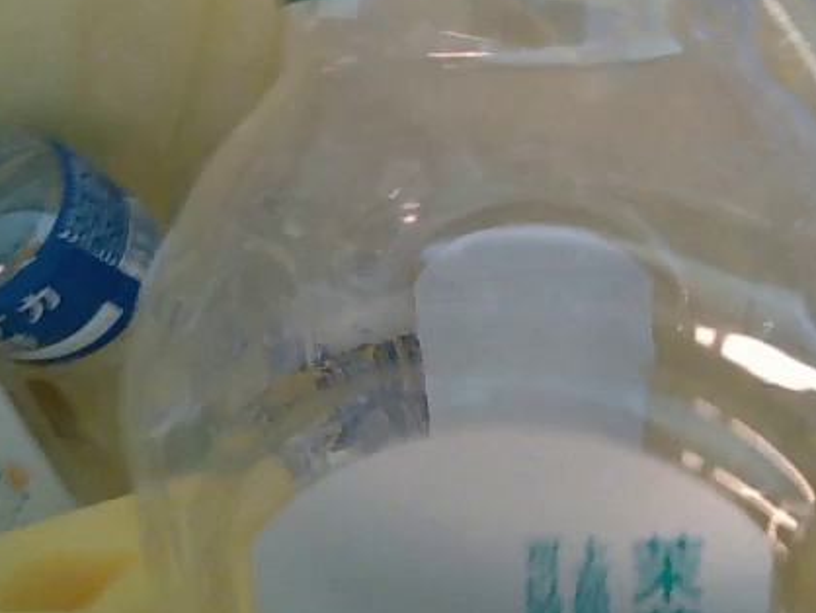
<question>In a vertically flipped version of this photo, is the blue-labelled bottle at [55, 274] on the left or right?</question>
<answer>Left.</answer>
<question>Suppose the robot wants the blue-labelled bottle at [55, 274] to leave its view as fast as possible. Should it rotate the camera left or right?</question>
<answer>Right.</answer>
